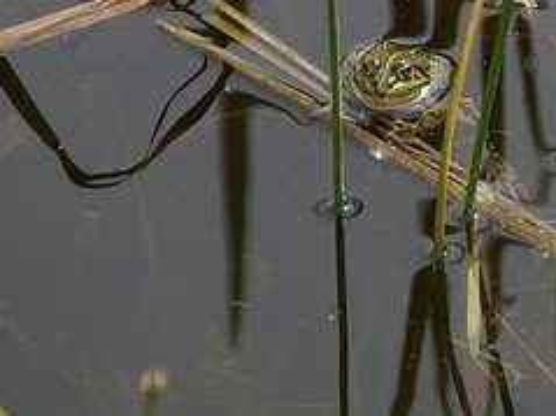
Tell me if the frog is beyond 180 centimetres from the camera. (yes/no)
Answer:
no
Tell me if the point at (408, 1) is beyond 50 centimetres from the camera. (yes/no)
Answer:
yes
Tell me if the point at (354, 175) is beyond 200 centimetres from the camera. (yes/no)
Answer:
no
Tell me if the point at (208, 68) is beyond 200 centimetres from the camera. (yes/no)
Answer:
no
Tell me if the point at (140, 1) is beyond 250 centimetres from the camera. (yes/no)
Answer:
no
